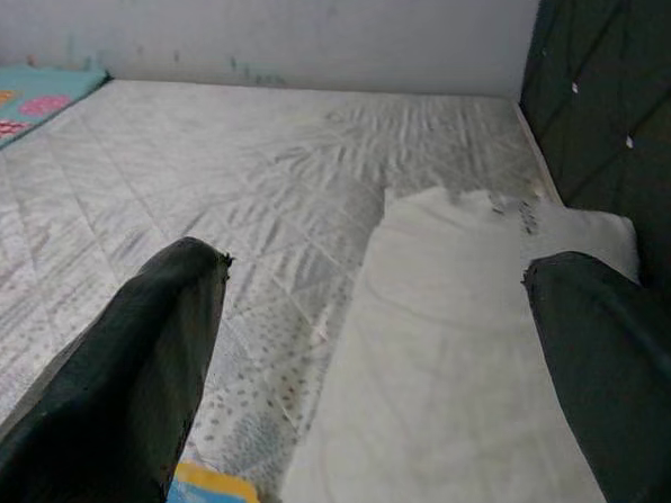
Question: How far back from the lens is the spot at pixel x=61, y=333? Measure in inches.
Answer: About 23 inches

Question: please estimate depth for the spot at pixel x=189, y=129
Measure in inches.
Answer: About 43 inches

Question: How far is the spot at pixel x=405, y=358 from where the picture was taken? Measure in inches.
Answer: About 15 inches

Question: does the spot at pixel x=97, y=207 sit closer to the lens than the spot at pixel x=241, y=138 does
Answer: Yes

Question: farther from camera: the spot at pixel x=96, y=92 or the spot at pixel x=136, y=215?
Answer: The spot at pixel x=96, y=92

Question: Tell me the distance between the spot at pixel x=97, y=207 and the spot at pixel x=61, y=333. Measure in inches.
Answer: About 12 inches

